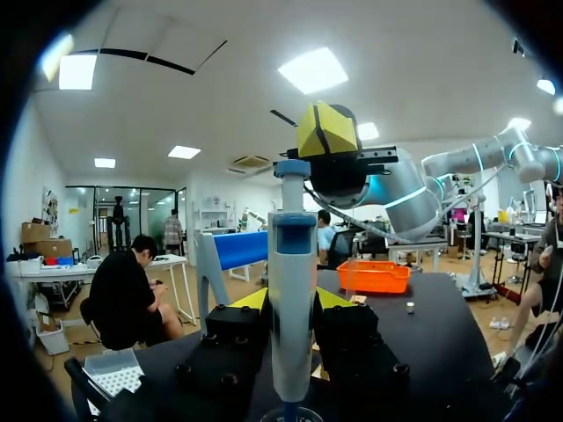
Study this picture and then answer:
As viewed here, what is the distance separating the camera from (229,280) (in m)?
3.317

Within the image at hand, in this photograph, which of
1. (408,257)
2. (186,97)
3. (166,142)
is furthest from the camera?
(408,257)

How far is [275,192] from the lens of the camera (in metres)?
6.744

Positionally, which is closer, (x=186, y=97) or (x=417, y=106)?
(x=186, y=97)

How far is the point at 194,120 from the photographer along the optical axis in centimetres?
224.1

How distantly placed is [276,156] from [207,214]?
238.5cm

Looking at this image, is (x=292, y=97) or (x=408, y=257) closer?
(x=292, y=97)

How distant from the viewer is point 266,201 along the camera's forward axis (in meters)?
6.490

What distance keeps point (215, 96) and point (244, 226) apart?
2.175 metres

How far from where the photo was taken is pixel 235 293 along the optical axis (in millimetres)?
2637

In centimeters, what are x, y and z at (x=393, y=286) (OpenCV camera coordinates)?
(37.8, 24.3, 57.9)

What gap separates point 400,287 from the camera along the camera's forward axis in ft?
1.854

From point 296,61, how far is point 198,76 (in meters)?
1.058

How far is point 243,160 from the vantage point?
4230 mm

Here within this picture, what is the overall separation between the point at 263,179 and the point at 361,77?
461.9 centimetres

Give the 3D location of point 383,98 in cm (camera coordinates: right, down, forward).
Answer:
(128.7, -168.1, 195.6)

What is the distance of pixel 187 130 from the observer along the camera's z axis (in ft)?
8.173

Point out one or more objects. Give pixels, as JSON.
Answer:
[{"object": "pipette", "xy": [292, 291]}, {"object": "plunger", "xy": [292, 168]}]
